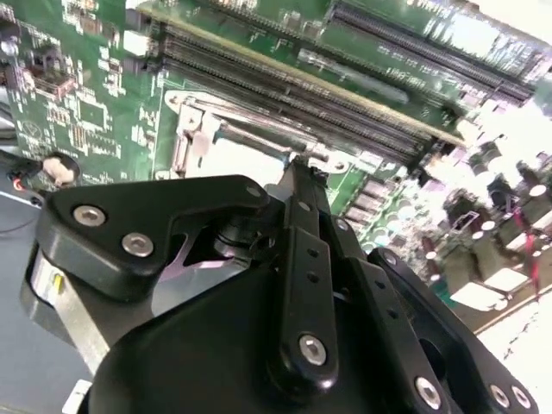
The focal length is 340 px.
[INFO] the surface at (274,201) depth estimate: 124 millimeters.
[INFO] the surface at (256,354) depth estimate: 65 millimeters.
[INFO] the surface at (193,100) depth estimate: 173 millimeters.
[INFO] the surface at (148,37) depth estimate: 144 millimeters.
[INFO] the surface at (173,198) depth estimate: 90 millimeters.
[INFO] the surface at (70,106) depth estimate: 192 millimeters.
